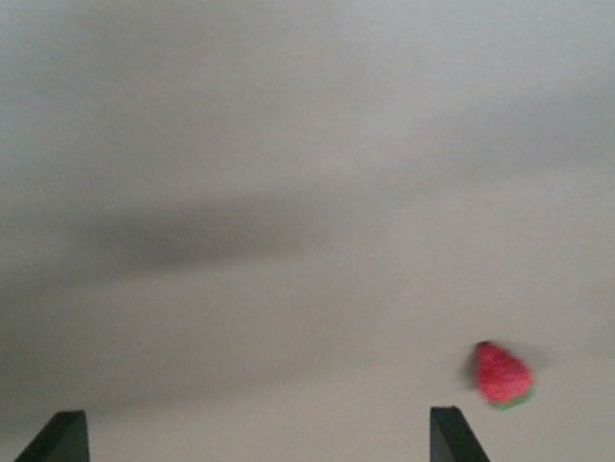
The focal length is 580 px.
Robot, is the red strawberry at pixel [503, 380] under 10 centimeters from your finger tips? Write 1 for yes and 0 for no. 0
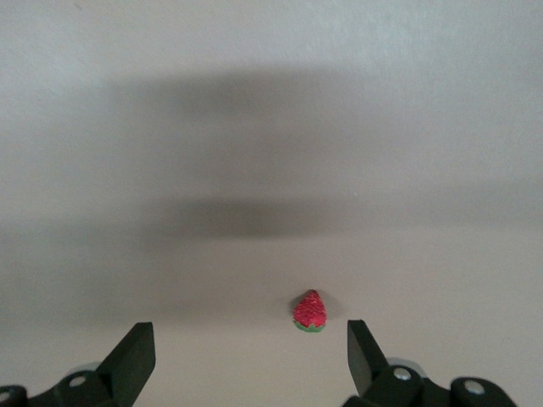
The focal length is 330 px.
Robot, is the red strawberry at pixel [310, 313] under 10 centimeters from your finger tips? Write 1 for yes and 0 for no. 0
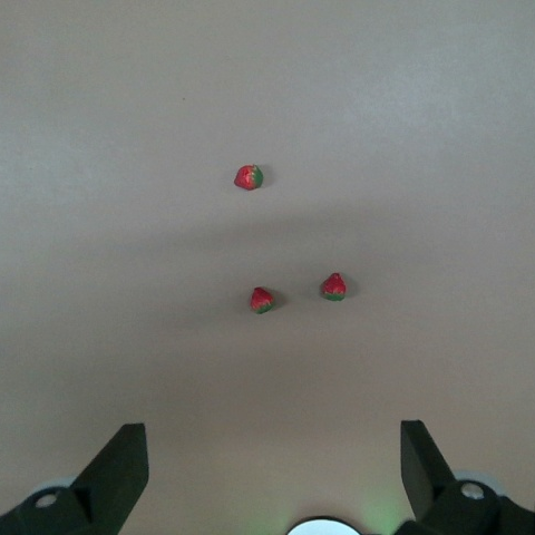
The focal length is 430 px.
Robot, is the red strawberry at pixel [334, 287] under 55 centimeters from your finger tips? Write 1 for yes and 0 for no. 1
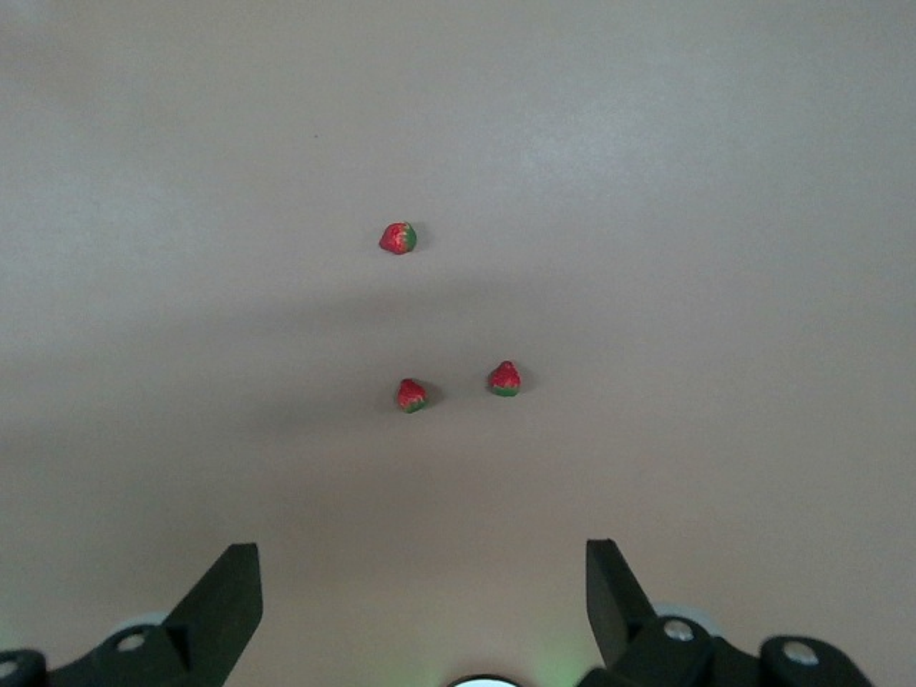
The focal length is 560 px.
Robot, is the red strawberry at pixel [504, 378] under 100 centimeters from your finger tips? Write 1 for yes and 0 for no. 1
